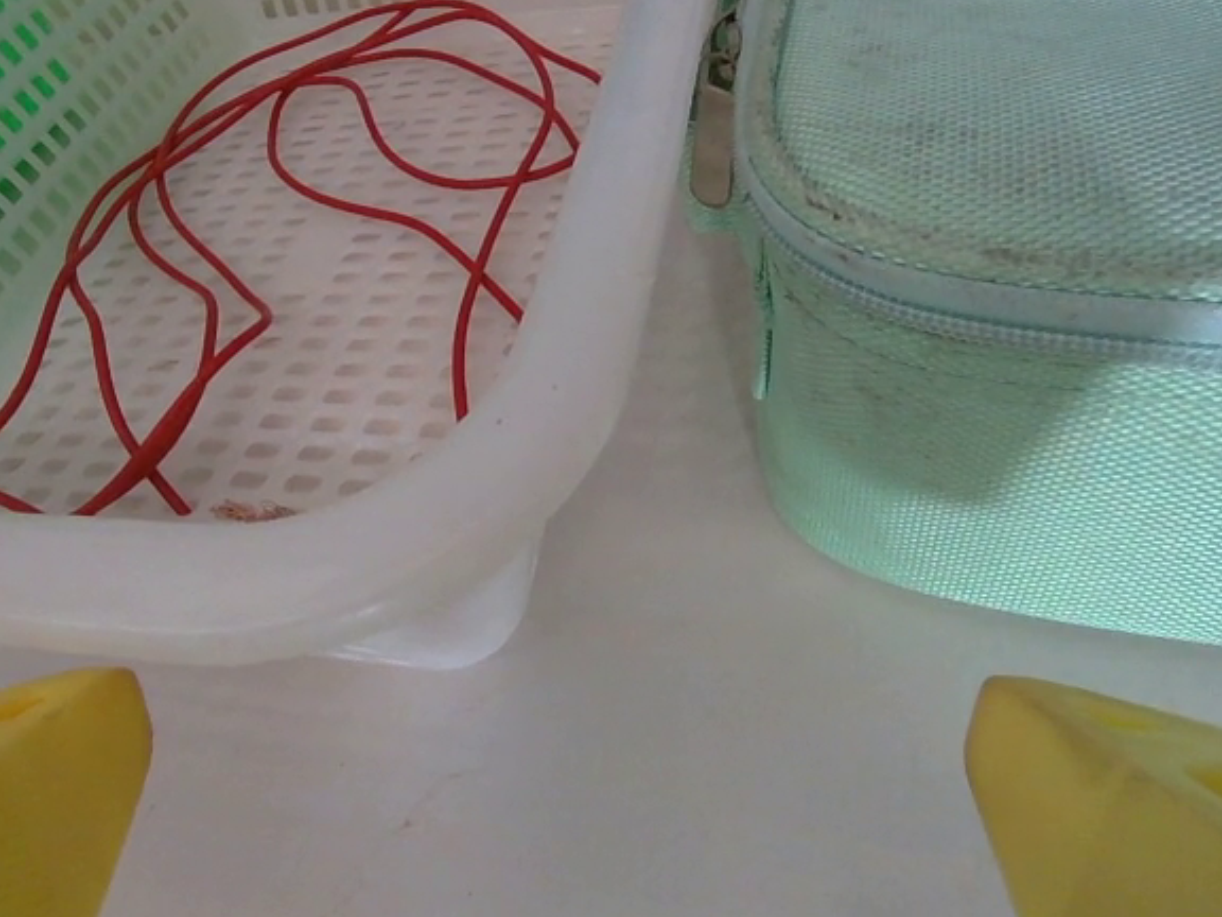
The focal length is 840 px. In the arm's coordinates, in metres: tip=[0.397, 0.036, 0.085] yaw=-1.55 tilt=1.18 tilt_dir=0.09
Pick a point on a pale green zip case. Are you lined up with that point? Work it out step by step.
Pale green zip case: at (998, 226)
Where the gripper would land, going straight down: (627, 864)
Offset right in the picture ~ 0.061 m
Offset up in the picture ~ 0.053 m
Picture right, in the arm's axes = (cos(yaw), sin(yaw)) = (cos(-1.55), sin(-1.55)) = (0.021, -1.000)
Picture up, in the arm's axes = (-sin(yaw), cos(yaw)) = (1.000, 0.021)
Move = offset right * picture right + offset up * picture up = 0.061 * (0.021, -1.000) + 0.053 * (1.000, 0.021) = (0.054, -0.060) m
Goal = tip + move = (0.397, 0.036) + (0.054, -0.060) = (0.451, -0.024) m
Length of the move = sqrt(0.054**2 + (-0.060)**2) = 0.081 m
Lined up (within 0.02 m)? 0.081 >= 0.02, so no
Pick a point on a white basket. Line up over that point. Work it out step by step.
White basket: at (510, 480)
Where the gripper would land, going straight down: (627, 864)
Offset right in the picture ~ -0.001 m
Offset up in the picture ~ 0.015 m
Picture right, in the arm's axes = (cos(yaw), sin(yaw)) = (cos(-1.55), sin(-1.55)) = (0.021, -1.000)
Picture up, in the arm's axes = (-sin(yaw), cos(yaw)) = (1.000, 0.021)
Move = offset right * picture right + offset up * picture up = -0.001 * (0.021, -1.000) + 0.015 * (1.000, 0.021) = (0.015, 0.001) m
Goal = tip + move = (0.397, 0.036) + (0.015, 0.001) = (0.412, 0.037) m
Length of the move = sqrt(0.015**2 + 0.001**2) = 0.015 m
Lined up already (within 0.02 m)? 0.015 < 0.02, so yes
